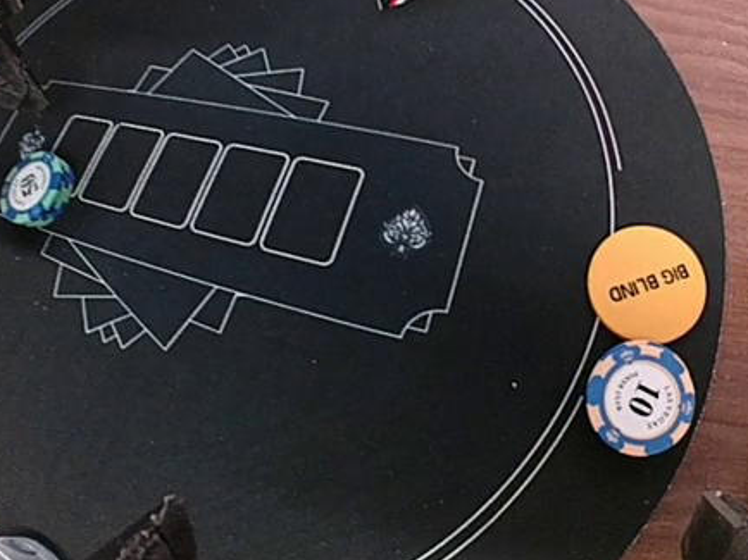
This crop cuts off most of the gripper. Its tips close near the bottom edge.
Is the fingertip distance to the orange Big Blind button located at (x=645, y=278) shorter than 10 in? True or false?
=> true
